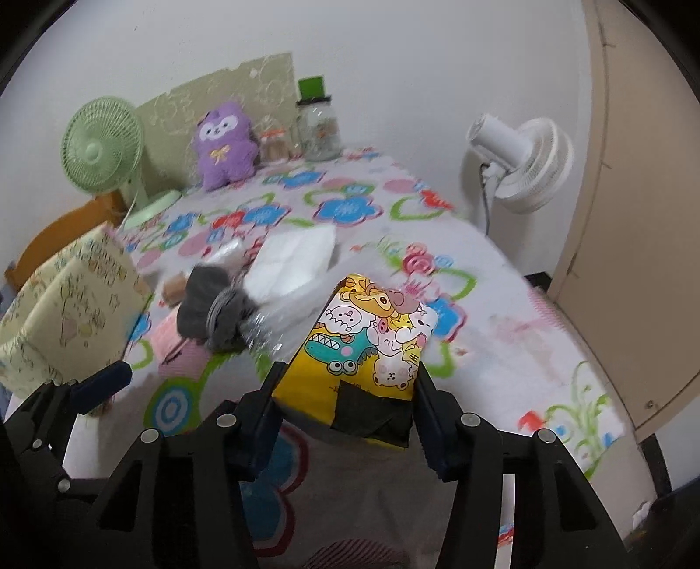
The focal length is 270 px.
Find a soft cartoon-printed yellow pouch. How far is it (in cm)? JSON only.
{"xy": [351, 376], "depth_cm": 9.5}
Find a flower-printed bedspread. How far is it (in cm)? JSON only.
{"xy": [327, 506], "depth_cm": 10.1}
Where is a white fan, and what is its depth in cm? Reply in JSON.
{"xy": [528, 160], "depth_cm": 48.5}
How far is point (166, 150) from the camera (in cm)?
51.8
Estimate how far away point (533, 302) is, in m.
0.176
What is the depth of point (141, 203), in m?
0.477
